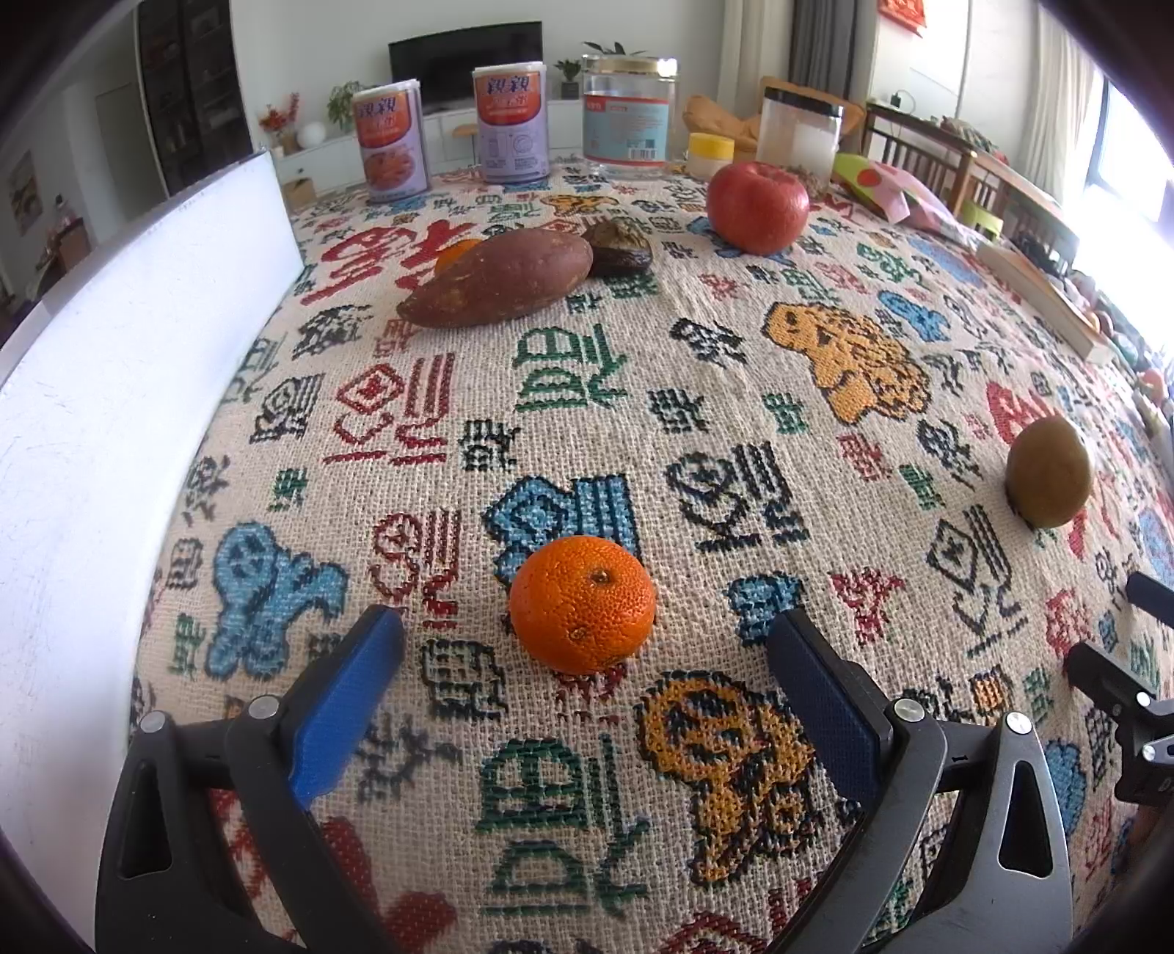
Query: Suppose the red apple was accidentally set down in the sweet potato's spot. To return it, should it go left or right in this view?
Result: right
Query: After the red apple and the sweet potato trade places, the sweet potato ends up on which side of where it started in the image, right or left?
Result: right
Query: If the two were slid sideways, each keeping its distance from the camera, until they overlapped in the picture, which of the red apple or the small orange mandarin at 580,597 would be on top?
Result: the small orange mandarin
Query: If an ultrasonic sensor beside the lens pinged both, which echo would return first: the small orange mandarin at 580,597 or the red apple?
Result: the small orange mandarin
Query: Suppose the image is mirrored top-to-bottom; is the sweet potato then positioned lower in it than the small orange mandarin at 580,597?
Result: yes
